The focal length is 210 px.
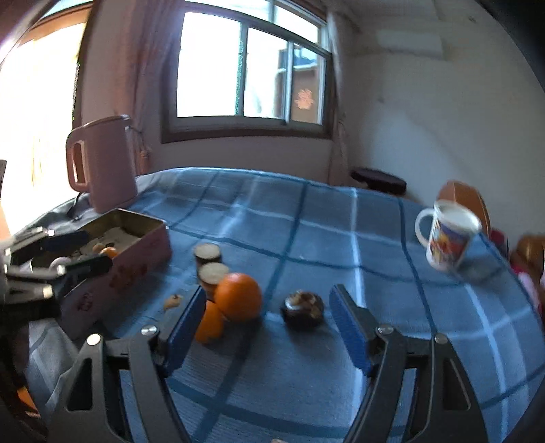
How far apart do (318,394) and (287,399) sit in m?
0.025

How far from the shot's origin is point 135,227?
30.5cm

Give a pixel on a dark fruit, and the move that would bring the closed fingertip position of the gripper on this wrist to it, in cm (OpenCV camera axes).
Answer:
[302,308], offset (3.2, 3.2, 4.9)

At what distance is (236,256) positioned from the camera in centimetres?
28.1

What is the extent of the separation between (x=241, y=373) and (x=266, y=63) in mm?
1979

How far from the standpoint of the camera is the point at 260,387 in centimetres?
13.0

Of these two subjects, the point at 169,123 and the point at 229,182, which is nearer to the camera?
the point at 229,182

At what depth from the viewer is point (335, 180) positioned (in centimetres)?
236.8

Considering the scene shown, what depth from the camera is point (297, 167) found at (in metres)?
1.984

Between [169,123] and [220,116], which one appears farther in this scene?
[220,116]

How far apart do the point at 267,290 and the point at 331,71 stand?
8.363ft

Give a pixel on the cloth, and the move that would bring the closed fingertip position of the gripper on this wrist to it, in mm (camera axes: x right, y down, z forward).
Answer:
(306, 218), offset (73, -64, 247)

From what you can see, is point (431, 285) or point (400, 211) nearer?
point (431, 285)

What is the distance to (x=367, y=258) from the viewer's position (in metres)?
0.283

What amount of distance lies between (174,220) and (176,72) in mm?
1134

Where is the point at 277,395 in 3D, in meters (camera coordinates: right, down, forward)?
(0.009, 0.124, 0.125)

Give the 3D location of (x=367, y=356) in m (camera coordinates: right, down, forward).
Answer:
(0.040, 0.048, 0.064)

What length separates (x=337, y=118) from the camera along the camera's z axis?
6.721 ft

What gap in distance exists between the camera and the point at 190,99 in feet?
3.651
